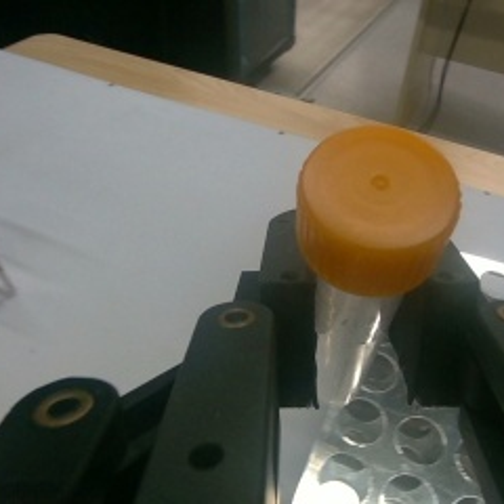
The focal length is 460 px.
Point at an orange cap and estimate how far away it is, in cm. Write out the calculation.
Position in the image: (376, 179)
Opposite edges: (378, 127), (378, 295)
Size in the image = 295 - 127 = 168 px
Actual size ~ 2.5 cm
Depth = focal length * actual size / size in the image = 460 * 2.5 / 168 = 6.8 cm
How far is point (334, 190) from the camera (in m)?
0.06
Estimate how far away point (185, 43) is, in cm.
145.2
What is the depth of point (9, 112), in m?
0.43
